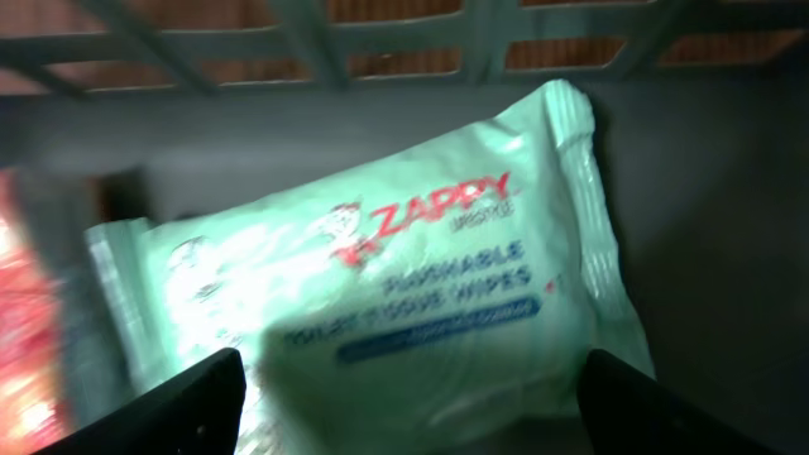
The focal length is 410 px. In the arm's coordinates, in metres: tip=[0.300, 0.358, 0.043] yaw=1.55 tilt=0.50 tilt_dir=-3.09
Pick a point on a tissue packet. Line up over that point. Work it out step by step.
Tissue packet: at (408, 288)
Going straight down, the gripper lands at: (403, 368)
Offset right in the image ≈ 0.001 m
Offset up in the image ≈ 0.019 m
Image right, in the arm's axes = (cos(yaw), sin(yaw)) = (cos(1.55), sin(1.55)) = (0.021, 1.000)
Image up, in the arm's axes = (-sin(yaw), cos(yaw)) = (-1.000, 0.021)
Move = offset right × image right + offset up × image up = 0.001 × (0.021, 1.000) + 0.019 × (-1.000, 0.021) = (-0.019, 0.001) m
Target = tip + move = (0.300, 0.358) + (-0.019, 0.001) = (0.281, 0.359) m
Distance to move = √((-0.019)² + 0.001²) = 0.019 m
Lined up to begin with (within 0.02 m)? 0.019 < 0.02, so yes
